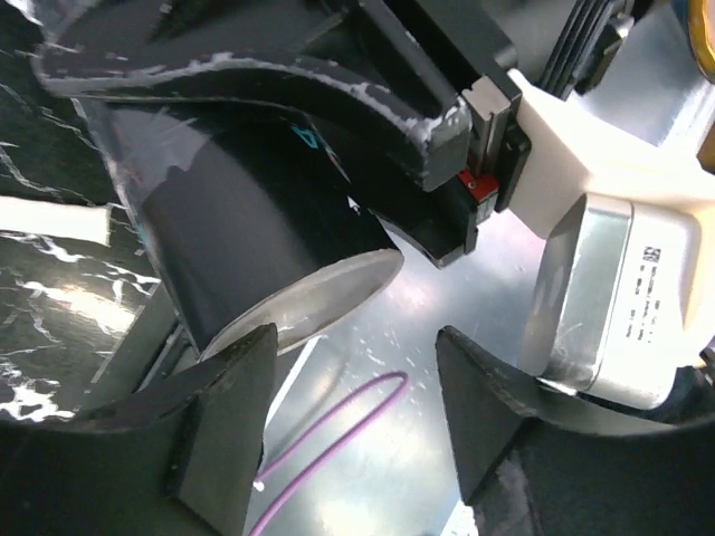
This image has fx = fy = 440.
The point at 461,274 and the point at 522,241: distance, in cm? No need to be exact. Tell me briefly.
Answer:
approx 11 centimetres
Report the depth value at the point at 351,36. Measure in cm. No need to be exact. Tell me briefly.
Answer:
Looks like 9 centimetres.
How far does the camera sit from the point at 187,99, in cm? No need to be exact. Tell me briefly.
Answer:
11 centimetres from the camera.
